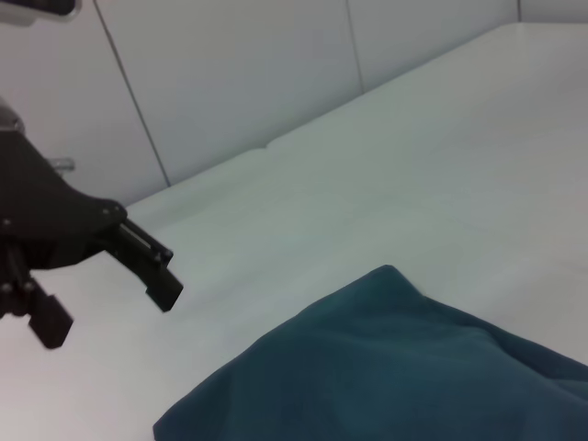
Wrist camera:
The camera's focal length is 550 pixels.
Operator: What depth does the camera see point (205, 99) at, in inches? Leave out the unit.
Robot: 34
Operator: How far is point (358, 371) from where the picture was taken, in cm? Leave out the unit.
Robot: 42
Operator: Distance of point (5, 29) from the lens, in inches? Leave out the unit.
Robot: 28
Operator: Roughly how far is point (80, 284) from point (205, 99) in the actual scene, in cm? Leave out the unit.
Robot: 35
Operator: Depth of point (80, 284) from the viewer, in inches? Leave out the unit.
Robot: 26
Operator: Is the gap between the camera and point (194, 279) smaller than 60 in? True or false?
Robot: true
